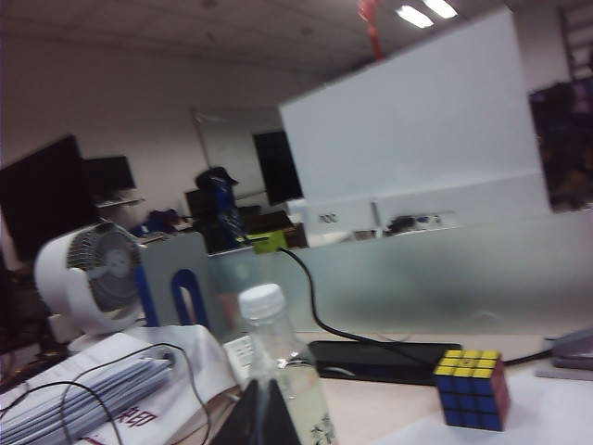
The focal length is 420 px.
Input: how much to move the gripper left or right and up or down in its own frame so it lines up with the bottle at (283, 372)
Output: It's 1cm to the left and 23cm down.
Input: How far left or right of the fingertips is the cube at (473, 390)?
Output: Looks like 18cm to the right.
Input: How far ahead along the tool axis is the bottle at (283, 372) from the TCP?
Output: 19cm or so.
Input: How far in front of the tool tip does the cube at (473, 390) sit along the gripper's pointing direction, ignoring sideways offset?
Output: Roughly 22cm ahead of the tips.
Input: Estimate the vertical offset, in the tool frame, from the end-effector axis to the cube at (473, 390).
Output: Moving 29cm down aligns it.
